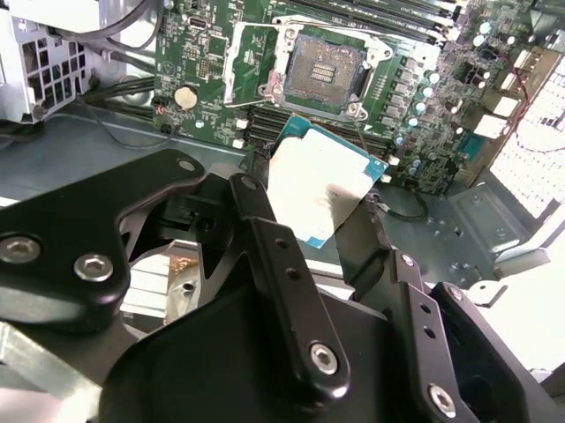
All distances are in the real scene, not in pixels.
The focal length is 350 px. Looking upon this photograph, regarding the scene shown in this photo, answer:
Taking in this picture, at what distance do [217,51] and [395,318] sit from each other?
273mm

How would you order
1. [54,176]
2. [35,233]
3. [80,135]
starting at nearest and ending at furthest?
[35,233]
[54,176]
[80,135]

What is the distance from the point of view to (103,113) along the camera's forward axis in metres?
0.339

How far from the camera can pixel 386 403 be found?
7.0cm

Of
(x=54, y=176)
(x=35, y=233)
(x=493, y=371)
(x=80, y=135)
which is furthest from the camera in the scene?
(x=80, y=135)

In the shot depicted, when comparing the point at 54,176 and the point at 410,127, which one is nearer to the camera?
the point at 54,176

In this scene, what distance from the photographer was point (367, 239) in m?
0.134

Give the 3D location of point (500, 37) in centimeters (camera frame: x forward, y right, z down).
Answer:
(27.9, 17.6, -13.9)

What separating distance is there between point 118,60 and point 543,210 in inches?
14.46

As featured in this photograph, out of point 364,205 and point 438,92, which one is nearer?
point 364,205

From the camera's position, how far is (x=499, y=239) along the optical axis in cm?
25.3

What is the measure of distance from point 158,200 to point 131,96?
0.289 m

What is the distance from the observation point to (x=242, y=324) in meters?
0.071

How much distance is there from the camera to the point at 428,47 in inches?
11.27

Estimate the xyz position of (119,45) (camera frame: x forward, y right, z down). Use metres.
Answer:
(0.307, -0.144, -0.146)

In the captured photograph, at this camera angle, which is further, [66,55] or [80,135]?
[80,135]

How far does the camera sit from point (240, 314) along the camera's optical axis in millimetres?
73

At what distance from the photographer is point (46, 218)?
69 mm

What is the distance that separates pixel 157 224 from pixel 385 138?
27.5 cm

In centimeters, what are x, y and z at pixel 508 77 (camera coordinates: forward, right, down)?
(28.5, 18.7, -11.0)

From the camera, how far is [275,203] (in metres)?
0.149

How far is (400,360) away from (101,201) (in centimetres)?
7.7

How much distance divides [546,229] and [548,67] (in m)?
0.132
